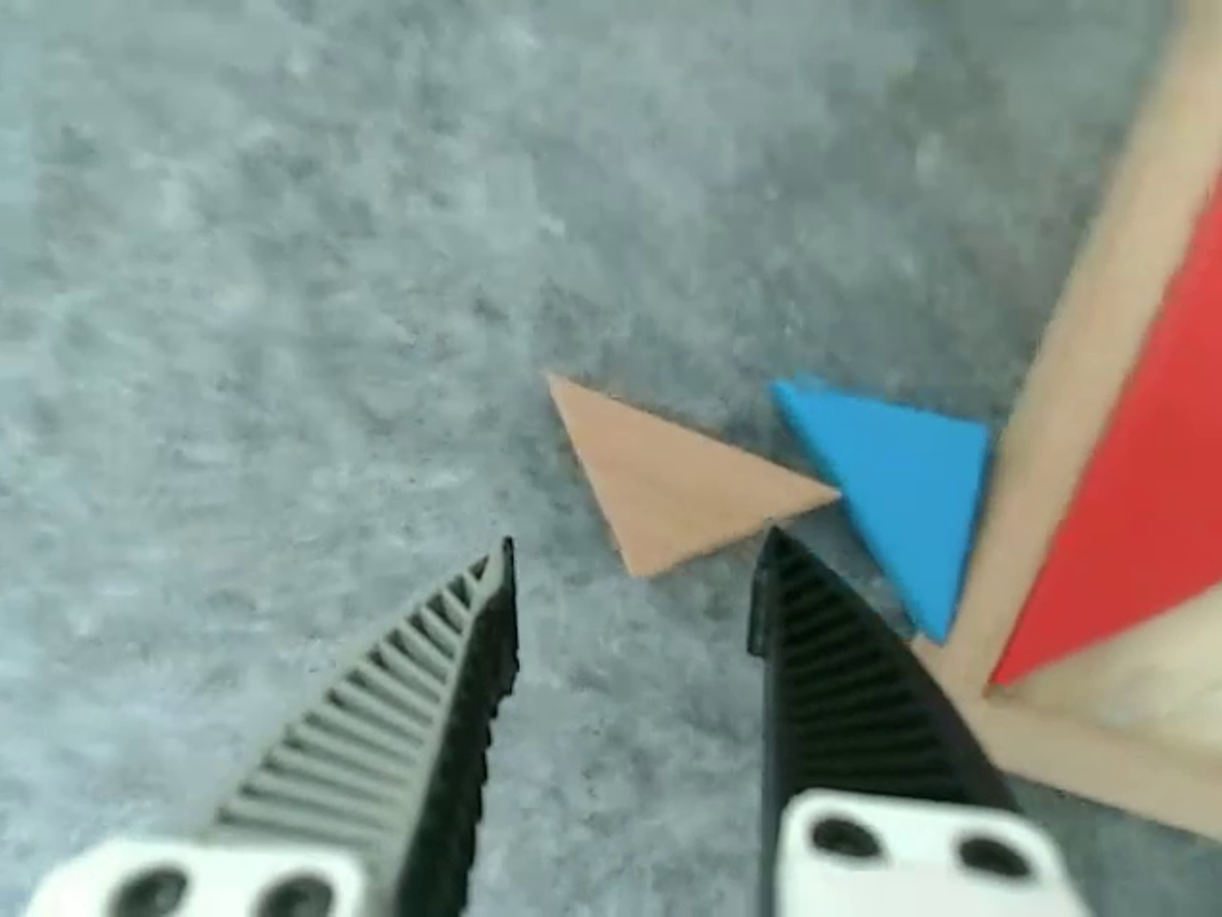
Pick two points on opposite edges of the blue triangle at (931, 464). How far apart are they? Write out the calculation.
Real span: about 2.4 cm
Edges: (849, 517), (988, 429)
Apparent span = sqrt((988 - 849)^2 + (517 - 429)^2) = 165 px
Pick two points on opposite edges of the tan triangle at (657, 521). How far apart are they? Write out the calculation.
Real span: about 2.4 cm
Edges: (635, 576), (694, 431)
Apparent span = sqrt((694 - 635)^2 + (576 - 431)^2) = 157 px
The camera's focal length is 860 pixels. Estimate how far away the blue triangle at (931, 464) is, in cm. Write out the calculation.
Depth = focal length * real span / apparent span = 860 * 2.4 / 165 = 12.5 cm
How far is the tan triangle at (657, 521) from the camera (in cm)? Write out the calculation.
Depth = focal length * real span / apparent span = 860 * 2.4 / 157 = 13.1 cm
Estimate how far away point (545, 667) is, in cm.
14.5
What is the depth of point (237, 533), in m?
0.139
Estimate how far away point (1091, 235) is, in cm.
13.3
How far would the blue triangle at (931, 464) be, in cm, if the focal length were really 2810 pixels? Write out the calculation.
Depth = focal length * real span / apparent span = 2810 * 2.4 / 165 = 40.9 cm
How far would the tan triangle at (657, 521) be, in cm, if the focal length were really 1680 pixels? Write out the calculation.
Depth = focal length * real span / apparent span = 1680 * 2.4 / 157 = 25.7 cm
